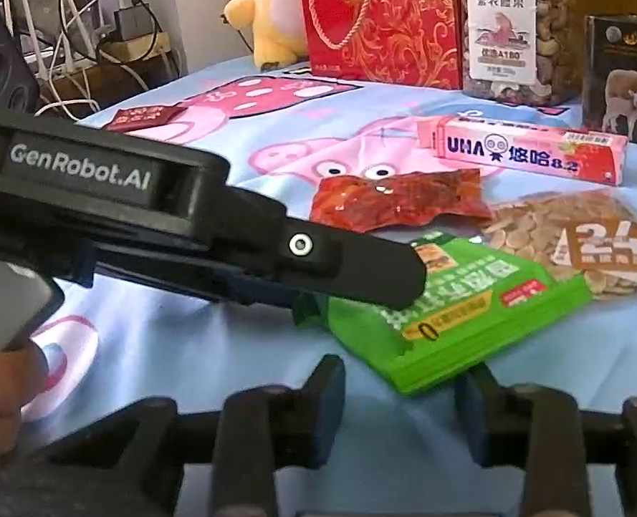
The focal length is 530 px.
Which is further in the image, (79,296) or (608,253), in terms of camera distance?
(79,296)

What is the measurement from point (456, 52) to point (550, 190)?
239 mm

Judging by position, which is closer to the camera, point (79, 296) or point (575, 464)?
point (575, 464)

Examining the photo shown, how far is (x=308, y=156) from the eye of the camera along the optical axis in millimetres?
339

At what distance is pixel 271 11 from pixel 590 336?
0.56m

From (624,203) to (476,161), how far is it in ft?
0.30

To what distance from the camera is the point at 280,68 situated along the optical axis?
0.64 metres

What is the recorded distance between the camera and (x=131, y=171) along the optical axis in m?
0.10

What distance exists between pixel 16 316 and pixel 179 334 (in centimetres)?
7.4

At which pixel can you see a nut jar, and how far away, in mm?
(519, 17), 367 mm

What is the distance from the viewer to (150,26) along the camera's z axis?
2.465 feet

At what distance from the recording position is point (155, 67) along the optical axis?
768 millimetres

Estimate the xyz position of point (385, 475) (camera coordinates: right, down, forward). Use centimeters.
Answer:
(1.6, 5.8, 13.2)

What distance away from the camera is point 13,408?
0.443 feet

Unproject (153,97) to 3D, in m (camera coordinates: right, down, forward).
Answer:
(-0.201, -0.187, 0.595)

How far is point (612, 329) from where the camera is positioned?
0.16m

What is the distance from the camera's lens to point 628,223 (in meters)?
0.19

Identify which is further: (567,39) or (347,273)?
(567,39)
